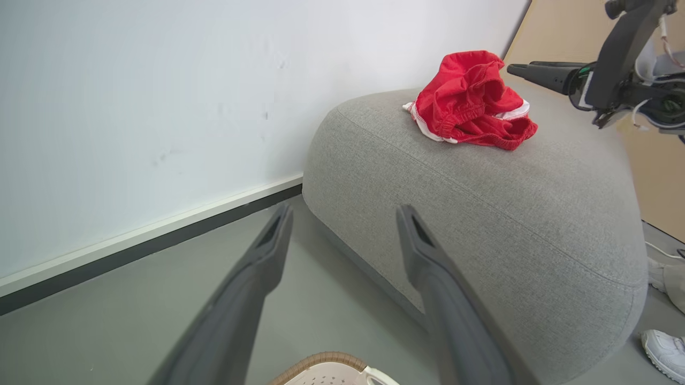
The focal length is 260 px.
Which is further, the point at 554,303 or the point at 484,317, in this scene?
the point at 554,303

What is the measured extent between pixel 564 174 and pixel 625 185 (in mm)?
161

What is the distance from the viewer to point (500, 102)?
0.40 metres

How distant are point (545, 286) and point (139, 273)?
64.6 centimetres

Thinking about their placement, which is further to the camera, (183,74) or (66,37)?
(183,74)

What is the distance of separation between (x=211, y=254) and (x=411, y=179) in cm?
43.1

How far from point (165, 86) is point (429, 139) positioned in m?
0.40

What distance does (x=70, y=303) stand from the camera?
0.40 meters

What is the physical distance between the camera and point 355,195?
43.9 centimetres

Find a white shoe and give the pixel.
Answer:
(663, 347)

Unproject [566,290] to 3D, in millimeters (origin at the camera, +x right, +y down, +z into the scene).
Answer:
(258, 99, 290)

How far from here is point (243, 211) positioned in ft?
2.02

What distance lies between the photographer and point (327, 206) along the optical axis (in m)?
0.49

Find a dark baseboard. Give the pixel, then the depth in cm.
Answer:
[151,244], 49.4 cm

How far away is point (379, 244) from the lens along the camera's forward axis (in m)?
0.44

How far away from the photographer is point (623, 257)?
0.952 ft

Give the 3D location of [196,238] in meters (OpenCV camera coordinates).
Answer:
(-0.320, 0.073, 0.555)

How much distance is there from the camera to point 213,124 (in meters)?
0.45
